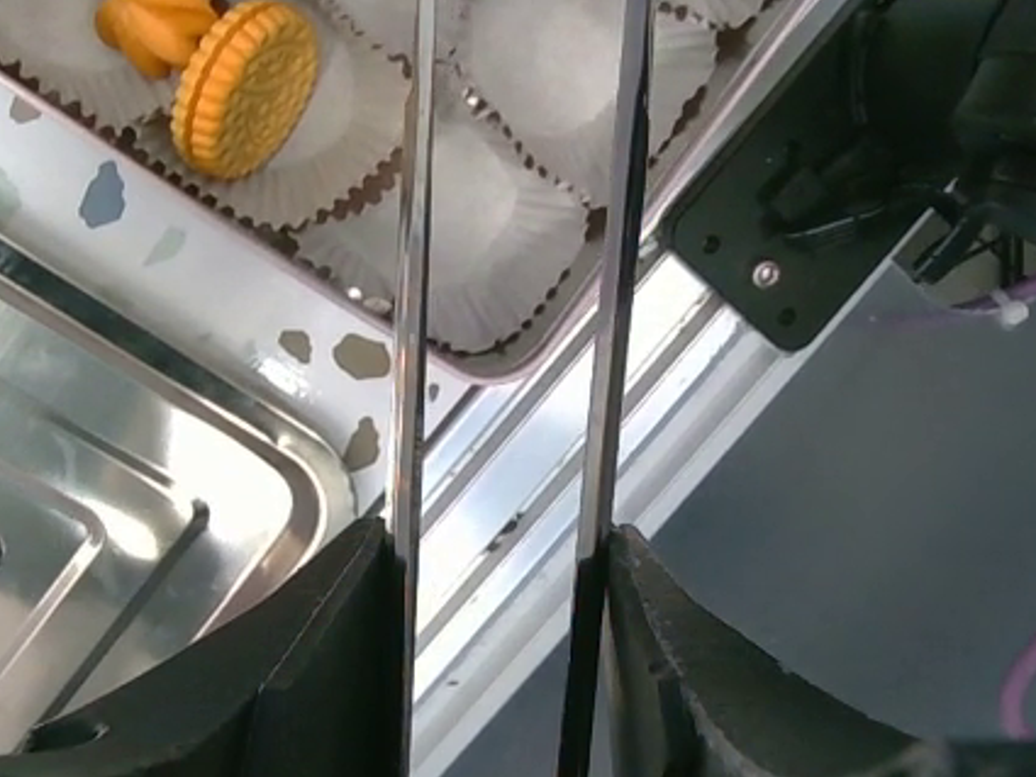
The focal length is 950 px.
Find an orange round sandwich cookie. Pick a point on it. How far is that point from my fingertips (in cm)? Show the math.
Where the fingertips would meet: at (494, 537), depth: about 14.8 cm
Orange round sandwich cookie: at (247, 86), depth: about 23.1 cm
Forward = object depth - fingertip depth = 23.1 - 14.8 = 8.3 cm
Right of the fingertips: about -6.5 cm
Down from the fingertips: about -9.6 cm
Distance = sqrt(forward^2 + right^2 + down^2) = sqrt(8.3^2 + (-6.5)^2 + (-9.6)^2) = 14.3 cm
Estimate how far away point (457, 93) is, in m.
0.254
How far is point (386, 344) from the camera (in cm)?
30.5
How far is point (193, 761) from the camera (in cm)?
6.2
